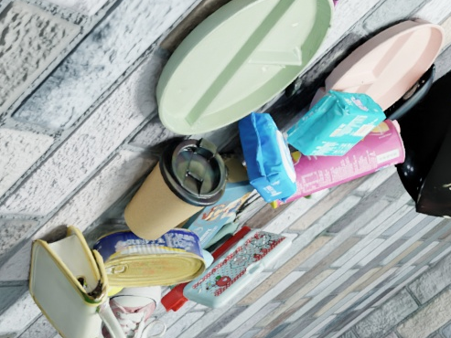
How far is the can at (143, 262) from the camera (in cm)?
112.1
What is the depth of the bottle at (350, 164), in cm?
134.7
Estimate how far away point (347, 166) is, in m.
1.217
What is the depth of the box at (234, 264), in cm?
136.2
